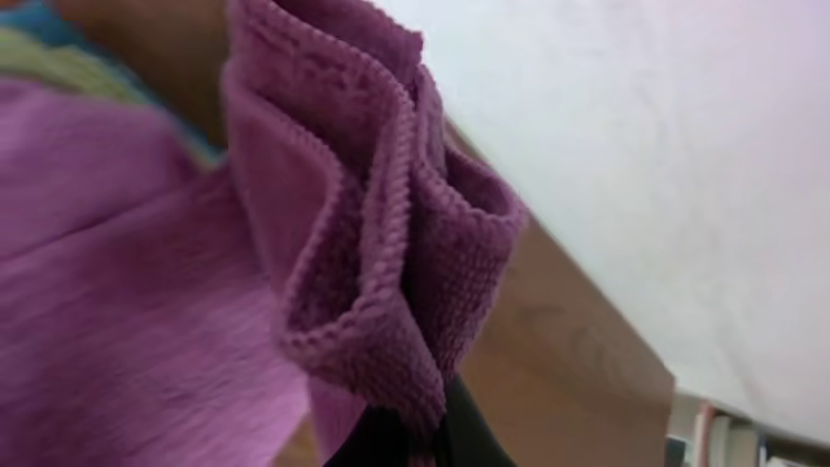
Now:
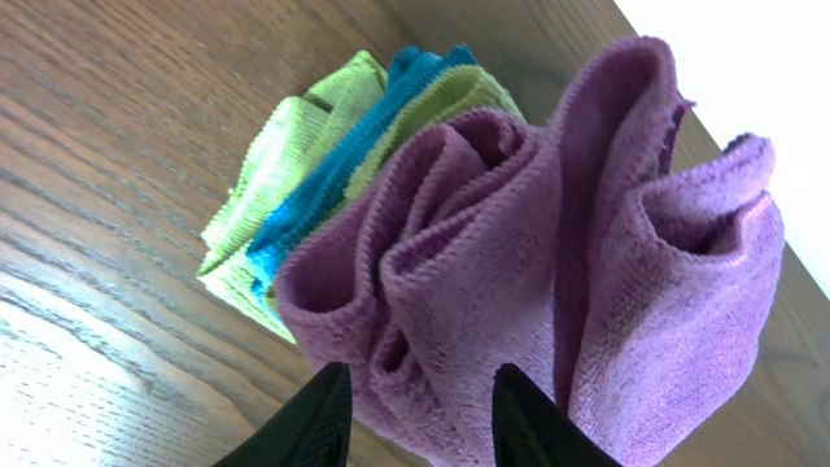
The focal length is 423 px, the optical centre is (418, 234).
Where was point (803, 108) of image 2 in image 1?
[511, 92]
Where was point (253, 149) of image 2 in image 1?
out of view
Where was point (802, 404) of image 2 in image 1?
[557, 345]
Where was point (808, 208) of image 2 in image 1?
[538, 180]
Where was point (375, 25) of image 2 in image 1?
out of view
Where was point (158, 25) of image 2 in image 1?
out of view
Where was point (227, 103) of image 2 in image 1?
out of view
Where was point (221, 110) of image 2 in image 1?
out of view
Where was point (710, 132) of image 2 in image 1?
[450, 116]
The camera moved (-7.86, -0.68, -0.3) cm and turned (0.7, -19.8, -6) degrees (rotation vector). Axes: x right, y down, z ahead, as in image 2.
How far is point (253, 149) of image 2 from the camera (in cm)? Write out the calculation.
In image 1: out of view, so can't triangulate
Depth ≈ 18.5 cm
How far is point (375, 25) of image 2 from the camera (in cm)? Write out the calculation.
In image 1: out of view, so can't triangulate
Depth ≈ 22.6 cm
